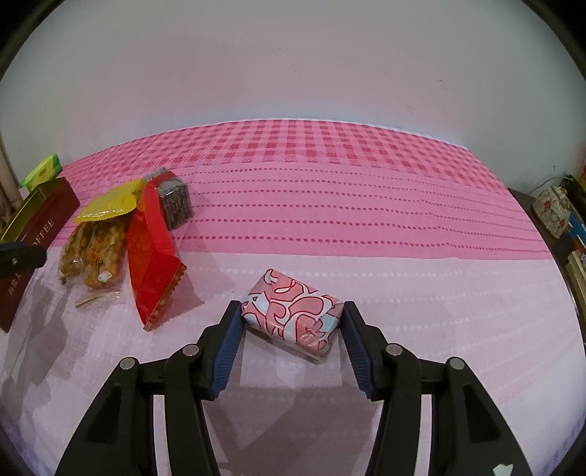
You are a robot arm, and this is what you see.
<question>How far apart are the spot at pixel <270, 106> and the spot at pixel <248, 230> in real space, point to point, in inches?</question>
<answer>11.2 inches</answer>
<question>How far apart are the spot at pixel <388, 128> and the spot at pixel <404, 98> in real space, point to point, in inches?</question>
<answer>2.8 inches</answer>
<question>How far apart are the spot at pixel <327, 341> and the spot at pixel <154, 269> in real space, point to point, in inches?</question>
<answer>3.9 inches</answer>
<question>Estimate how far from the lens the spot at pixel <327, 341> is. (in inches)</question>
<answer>3.9 inches</answer>
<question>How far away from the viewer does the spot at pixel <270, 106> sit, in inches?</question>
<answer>13.3 inches</answer>
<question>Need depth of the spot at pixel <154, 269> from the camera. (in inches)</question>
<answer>4.2 inches</answer>
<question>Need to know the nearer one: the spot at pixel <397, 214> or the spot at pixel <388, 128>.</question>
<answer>The spot at pixel <397, 214></answer>
